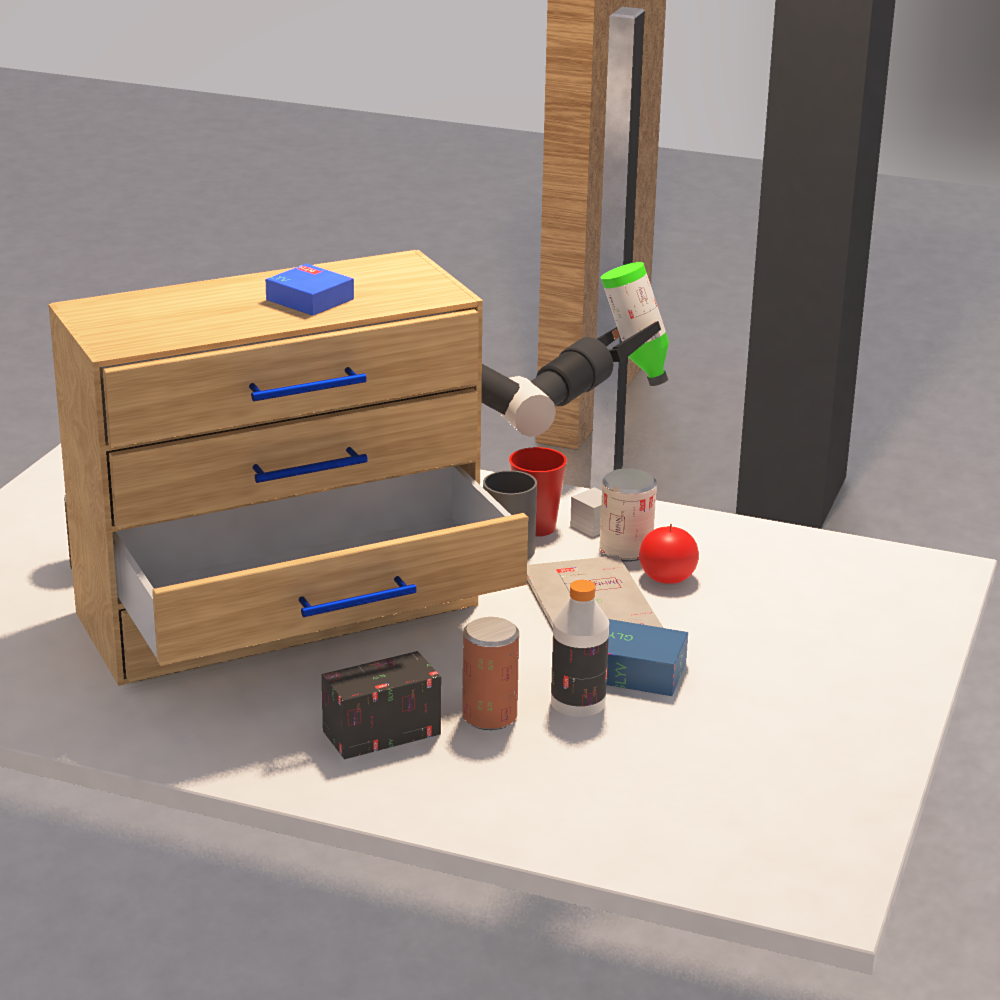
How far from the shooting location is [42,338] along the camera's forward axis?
548.4cm

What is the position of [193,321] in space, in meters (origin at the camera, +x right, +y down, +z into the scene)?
(-0.363, -0.211, 2.418)

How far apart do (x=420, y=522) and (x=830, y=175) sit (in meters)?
1.884

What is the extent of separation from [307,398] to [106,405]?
243 mm

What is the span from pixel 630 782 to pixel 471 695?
0.715 feet

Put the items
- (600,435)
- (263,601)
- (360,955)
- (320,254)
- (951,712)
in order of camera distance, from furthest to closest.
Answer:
1. (320,254)
2. (600,435)
3. (360,955)
4. (951,712)
5. (263,601)

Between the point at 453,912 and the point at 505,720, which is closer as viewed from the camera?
the point at 505,720

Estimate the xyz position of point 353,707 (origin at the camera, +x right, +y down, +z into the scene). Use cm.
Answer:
(-16.8, 23.7, 233.5)

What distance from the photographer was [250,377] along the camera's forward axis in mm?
2385

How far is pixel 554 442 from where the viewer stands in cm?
492.4

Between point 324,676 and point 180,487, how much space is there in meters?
0.282

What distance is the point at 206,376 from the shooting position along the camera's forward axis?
236.0cm

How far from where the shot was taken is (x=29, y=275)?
5907 mm

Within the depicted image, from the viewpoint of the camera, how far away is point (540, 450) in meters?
2.874

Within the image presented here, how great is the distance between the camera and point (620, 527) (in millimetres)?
2777

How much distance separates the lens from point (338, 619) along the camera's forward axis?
2.403m

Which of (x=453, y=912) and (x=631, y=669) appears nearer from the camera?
(x=631, y=669)
